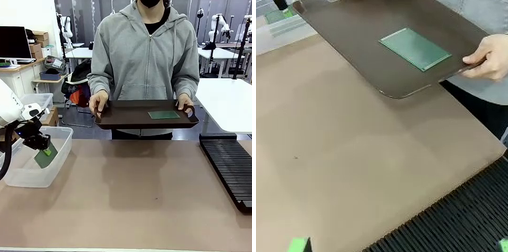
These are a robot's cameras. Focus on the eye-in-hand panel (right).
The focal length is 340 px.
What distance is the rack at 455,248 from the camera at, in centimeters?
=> 57.3 cm
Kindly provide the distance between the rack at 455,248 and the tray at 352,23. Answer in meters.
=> 0.498 m
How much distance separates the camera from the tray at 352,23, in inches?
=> 27.5 in
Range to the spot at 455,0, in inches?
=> 30.0 in
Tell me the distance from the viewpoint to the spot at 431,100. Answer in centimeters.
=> 83.3 cm
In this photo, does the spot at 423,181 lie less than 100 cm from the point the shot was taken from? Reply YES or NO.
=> YES
